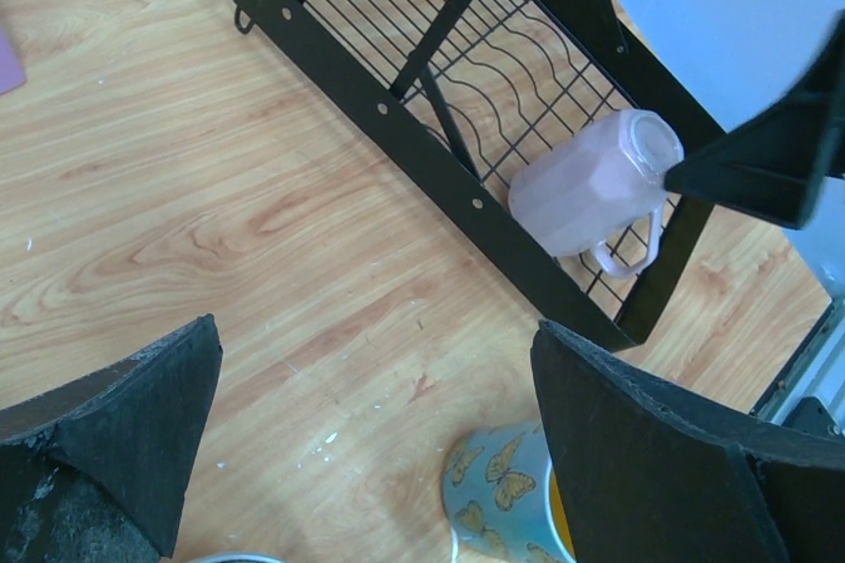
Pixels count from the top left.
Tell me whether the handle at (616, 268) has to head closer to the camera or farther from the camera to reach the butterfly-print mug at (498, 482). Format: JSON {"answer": "closer"}
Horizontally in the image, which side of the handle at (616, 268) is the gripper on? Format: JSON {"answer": "left"}
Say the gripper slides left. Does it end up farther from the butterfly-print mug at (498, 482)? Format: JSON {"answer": true}
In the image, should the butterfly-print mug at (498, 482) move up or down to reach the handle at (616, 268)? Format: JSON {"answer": "up"}
